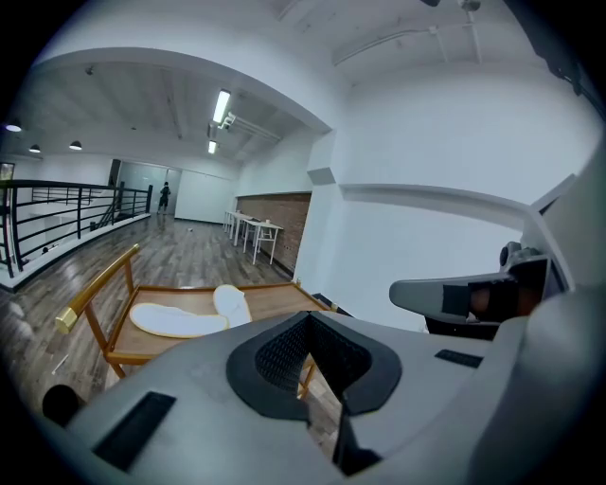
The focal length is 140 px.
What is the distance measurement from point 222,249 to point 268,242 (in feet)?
3.438

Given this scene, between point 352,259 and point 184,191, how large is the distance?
6069 millimetres

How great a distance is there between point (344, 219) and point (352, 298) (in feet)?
2.990

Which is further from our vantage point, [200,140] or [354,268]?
[200,140]

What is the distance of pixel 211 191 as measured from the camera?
15.888 feet

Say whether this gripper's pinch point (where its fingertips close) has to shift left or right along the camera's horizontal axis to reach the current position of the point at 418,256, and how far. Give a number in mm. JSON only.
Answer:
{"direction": "right", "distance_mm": 933}

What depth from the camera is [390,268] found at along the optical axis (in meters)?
1.208

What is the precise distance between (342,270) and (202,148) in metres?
6.384

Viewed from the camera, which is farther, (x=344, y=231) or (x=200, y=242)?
(x=200, y=242)

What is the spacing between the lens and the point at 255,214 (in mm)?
3989

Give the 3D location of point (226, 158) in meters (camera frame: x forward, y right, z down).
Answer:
(4.807, -3.130, -3.312)

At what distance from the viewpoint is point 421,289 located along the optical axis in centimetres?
9.3

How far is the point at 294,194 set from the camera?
2550 mm

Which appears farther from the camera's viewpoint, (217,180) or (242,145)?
(217,180)

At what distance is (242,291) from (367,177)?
1431 mm

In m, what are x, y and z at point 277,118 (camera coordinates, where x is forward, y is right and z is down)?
(2.553, -0.616, -2.705)

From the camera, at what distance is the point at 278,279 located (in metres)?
2.166

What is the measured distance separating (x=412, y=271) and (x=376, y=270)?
0.339m

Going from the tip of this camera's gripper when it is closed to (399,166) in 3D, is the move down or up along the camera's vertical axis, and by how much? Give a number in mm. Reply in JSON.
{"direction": "up", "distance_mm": 728}

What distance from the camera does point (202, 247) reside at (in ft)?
8.789

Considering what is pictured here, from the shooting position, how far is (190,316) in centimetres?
28.9

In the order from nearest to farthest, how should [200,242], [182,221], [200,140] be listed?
1. [200,242]
2. [200,140]
3. [182,221]

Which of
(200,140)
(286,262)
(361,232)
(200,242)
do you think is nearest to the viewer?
(361,232)

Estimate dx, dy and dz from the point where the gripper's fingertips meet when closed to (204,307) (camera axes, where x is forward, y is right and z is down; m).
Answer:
(0.253, -0.318, 0.144)

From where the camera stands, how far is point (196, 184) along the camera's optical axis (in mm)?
4439

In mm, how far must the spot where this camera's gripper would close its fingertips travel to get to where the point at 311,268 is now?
1667

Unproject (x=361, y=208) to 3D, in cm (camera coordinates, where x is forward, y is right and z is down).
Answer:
(149.4, 60.1, -36.6)
